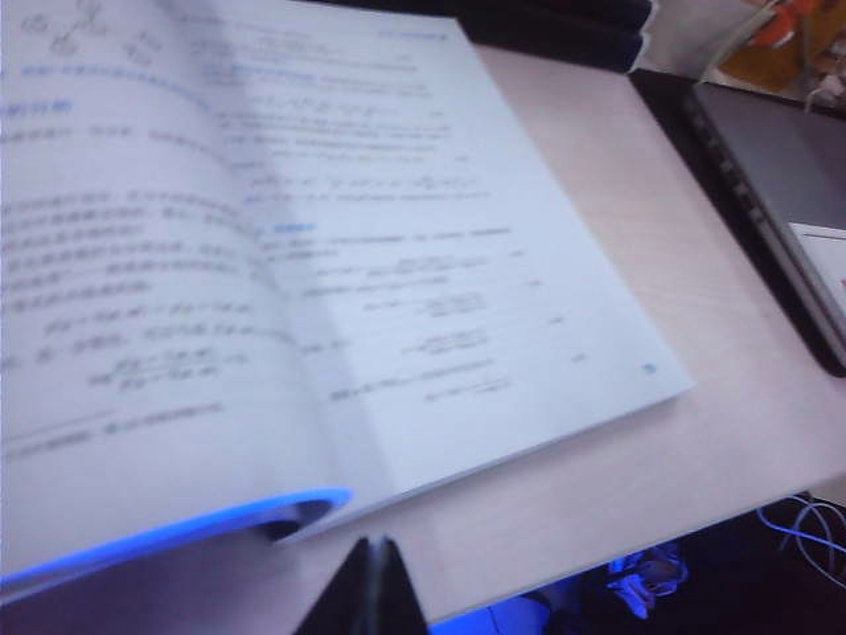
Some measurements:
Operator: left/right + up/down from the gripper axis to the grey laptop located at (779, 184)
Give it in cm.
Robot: 23.5 cm right, 3.6 cm down
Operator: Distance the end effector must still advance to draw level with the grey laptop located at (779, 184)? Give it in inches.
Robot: ~13.0 in
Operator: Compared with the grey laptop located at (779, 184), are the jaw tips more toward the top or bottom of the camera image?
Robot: bottom
